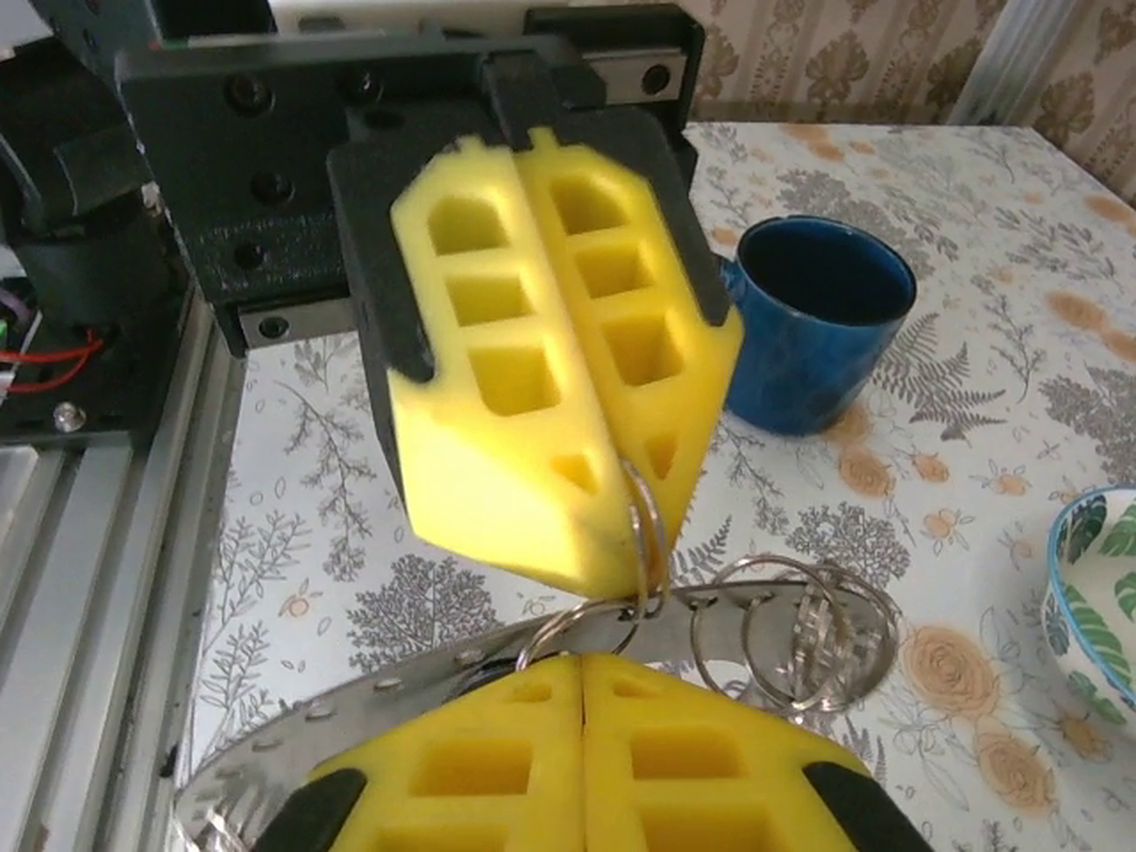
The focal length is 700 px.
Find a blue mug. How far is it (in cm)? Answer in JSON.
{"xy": [817, 320], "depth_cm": 31.0}
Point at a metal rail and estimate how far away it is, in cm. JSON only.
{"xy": [109, 533], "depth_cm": 30.5}
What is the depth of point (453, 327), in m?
0.09
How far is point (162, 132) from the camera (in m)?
0.10
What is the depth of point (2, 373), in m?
0.35
